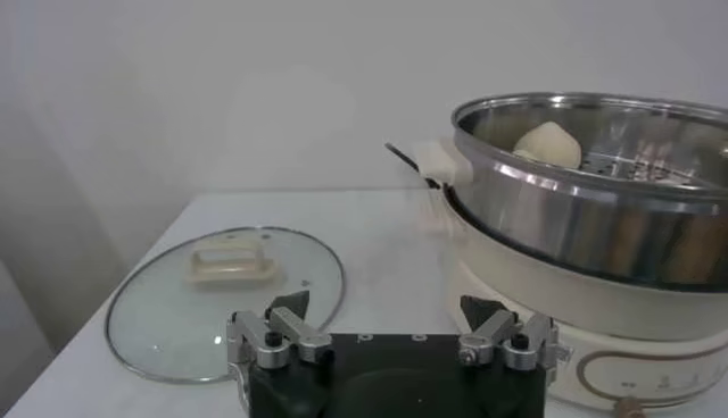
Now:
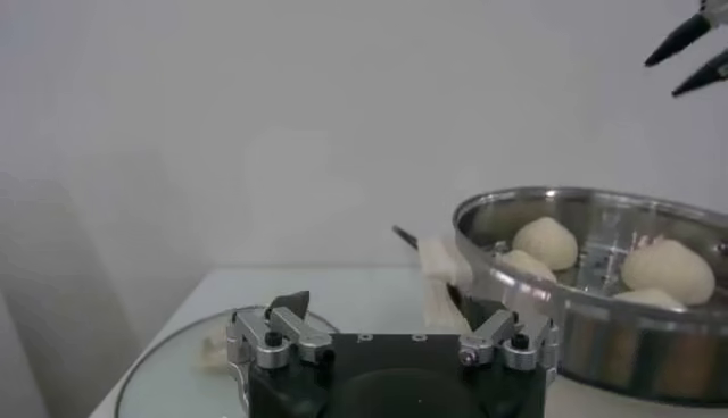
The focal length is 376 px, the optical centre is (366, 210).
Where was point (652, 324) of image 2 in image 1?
[661, 206]
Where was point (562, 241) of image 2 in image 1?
[566, 146]
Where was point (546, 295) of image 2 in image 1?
[553, 184]
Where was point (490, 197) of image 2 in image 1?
[492, 102]
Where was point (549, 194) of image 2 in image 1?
[554, 100]
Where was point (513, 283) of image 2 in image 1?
[519, 176]
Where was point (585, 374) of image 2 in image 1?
[586, 265]
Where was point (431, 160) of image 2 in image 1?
[427, 74]
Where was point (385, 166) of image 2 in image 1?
[377, 80]
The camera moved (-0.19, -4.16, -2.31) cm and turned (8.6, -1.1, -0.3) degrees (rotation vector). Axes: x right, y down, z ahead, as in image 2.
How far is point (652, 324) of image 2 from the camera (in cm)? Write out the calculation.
Same point in image 1: (661, 206)
Lens distortion: small
Corrected for the turn = (661, 206) rotated by (-8.6, 1.1, 0.3) degrees = (676, 265)
Disparity in y = 265 − 324 = -59 px
Pixels from centre = 265 − 210 = 55 px
Depth = (focal length × move down − pixels from centre × move ahead) ÷ disparity = (376 × (-4.16) − 55 × (-2.31)) ÷ (-59) = (-1564.16 − (-127.05)) ÷ (-59) = -1437.11 ÷ (-59) = 24.4 cm
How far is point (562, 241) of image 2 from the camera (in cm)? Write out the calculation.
Same point in image 1: (566, 146)
Lens distortion: small
Corrected for the turn = (566, 146) rotated by (-8.6, 1.1, 0.3) degrees = (573, 204)
Disparity in y = 204 − 241 = -37 px
Pixels from centre = 204 − 210 = -6 px
Depth = (focal length × move down − pixels from centre × move ahead) ÷ disparity = (376 × (-4.16) − (-6) × (-2.31)) ÷ (-37) = (-1564.16 − 13.86) ÷ (-37) = -1578.02 ÷ (-37) = 42.6 cm
